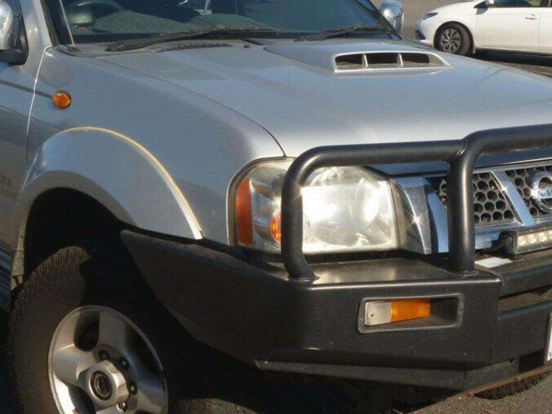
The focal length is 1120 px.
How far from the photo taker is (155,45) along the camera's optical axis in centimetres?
393

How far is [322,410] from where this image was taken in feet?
14.4

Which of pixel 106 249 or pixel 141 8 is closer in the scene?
pixel 106 249

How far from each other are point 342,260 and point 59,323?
1.00 m

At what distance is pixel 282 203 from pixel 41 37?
1.46 metres

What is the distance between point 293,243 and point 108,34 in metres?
1.49

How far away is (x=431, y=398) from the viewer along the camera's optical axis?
3357 millimetres

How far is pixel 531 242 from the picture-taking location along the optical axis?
127 inches

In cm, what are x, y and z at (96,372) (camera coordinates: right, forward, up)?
(-56, 347, -52)

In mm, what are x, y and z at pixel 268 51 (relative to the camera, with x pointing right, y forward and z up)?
(-26, 3934, 550)

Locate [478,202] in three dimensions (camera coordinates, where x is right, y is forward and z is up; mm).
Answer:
(579, 3207, 14)

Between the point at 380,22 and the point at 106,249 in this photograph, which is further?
the point at 380,22

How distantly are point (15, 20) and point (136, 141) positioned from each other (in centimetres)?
101

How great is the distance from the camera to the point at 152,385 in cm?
336

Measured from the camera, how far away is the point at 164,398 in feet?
10.8

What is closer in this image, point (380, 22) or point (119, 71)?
point (119, 71)

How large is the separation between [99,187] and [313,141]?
70cm

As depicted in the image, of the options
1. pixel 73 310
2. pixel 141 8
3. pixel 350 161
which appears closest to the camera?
pixel 350 161

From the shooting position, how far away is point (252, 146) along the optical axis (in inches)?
119

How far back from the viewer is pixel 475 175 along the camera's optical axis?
3215mm

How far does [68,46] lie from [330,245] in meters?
1.35

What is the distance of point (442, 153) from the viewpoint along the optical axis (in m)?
3.00

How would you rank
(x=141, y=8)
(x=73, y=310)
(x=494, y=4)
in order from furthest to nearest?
1. (x=494, y=4)
2. (x=141, y=8)
3. (x=73, y=310)
